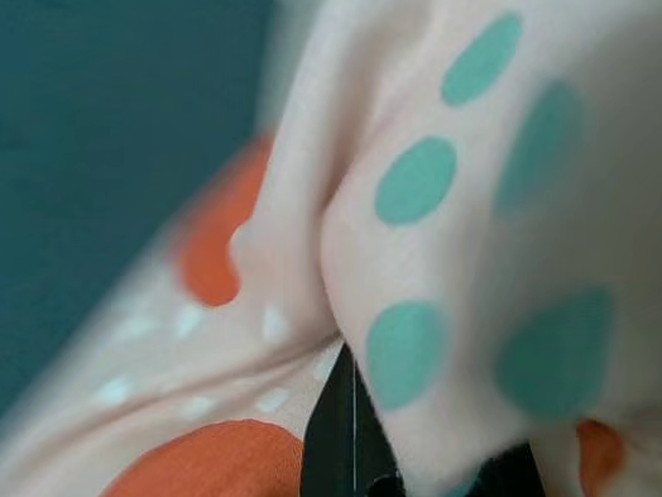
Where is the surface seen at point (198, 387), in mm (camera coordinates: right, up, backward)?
(-31, -33, -122)

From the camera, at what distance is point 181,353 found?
128 mm

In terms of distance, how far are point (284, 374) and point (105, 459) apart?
0.053 metres

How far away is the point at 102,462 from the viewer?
12.7 centimetres

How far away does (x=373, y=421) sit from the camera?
7.1 cm

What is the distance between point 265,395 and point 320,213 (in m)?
0.044

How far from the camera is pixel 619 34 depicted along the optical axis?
8.9 centimetres

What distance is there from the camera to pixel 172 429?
0.120m

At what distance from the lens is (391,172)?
75mm

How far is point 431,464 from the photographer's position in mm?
68

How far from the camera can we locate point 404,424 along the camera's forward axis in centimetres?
7.1

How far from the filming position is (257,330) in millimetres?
118

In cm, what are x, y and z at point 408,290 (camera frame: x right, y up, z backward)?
(1.1, -0.6, -7.0)

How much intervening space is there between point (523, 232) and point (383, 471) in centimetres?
4.2

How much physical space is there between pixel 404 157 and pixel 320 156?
2.1 centimetres

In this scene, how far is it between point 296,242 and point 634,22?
0.074 meters

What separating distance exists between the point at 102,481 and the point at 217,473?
0.044 m

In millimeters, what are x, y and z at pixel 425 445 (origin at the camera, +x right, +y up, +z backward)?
(13, -27, -69)
